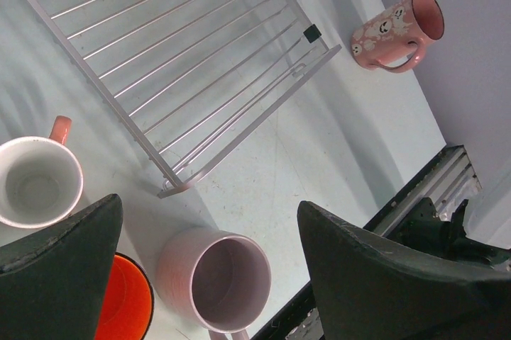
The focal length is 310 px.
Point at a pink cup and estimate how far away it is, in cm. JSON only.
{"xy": [213, 273], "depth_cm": 36.3}
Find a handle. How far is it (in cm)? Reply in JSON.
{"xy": [60, 130], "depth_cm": 25.6}
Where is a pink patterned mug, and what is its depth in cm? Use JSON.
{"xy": [397, 35], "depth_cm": 48.7}
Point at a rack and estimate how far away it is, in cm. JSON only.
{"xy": [175, 57], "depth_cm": 39.4}
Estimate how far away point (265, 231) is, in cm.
41.6
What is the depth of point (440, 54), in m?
0.640
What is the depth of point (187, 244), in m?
0.311
